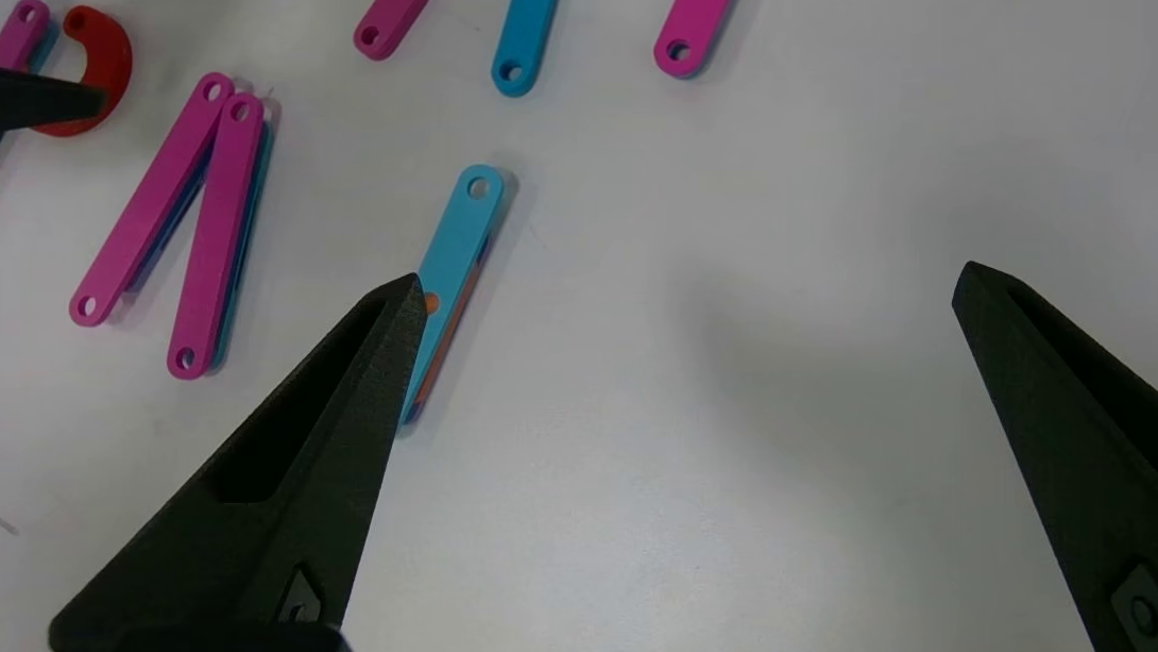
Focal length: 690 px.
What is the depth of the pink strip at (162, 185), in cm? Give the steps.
Real size ≈ 12.8 cm
Edge pixels: (81, 324), (227, 77)
Apparent size = √((227 − 81)² + (324 − 77)²) = 287 px
Distance = focal length × real size / apparent size = 690 × 12.8 / 287 = 30.8 cm
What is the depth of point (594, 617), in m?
0.25
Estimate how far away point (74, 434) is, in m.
0.31
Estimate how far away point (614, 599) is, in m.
0.25
